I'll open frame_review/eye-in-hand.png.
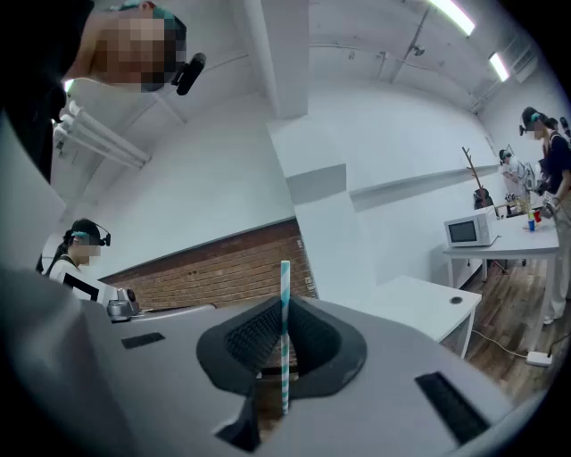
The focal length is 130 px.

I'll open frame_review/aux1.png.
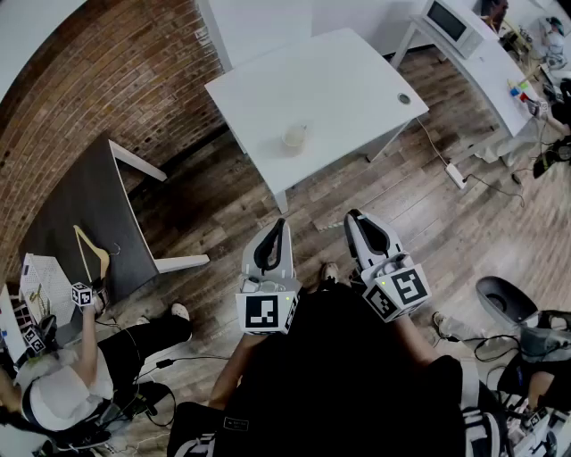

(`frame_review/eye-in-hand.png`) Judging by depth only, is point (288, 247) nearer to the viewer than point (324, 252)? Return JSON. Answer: {"estimate": false}
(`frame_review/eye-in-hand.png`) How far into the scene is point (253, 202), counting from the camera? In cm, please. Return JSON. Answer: {"estimate_cm": 99.3}
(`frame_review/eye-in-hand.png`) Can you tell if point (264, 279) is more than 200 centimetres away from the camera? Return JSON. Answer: {"estimate": false}
